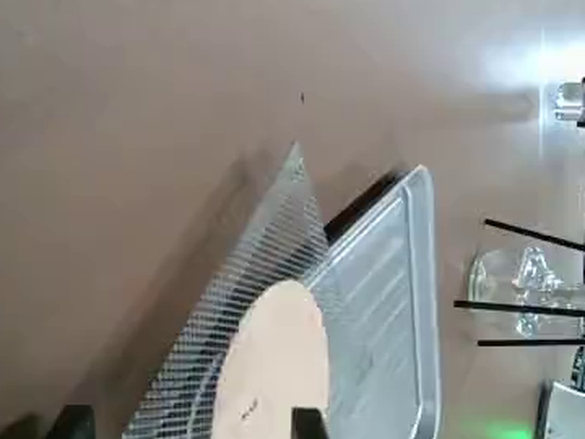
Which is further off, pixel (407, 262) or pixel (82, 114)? Pixel (407, 262), I'd say.
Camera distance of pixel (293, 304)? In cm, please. It's about 24.1 cm away.
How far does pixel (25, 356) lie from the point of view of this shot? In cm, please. Maybe 14.4 cm.
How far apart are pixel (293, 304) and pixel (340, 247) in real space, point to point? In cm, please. Just about 6.1 cm.
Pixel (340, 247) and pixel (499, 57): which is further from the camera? Pixel (499, 57) is deeper.
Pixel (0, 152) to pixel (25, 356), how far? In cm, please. Straight line: 4.9 cm.
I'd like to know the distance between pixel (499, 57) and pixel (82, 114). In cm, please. ~53.0 cm
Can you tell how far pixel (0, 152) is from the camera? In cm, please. 13.6 cm.
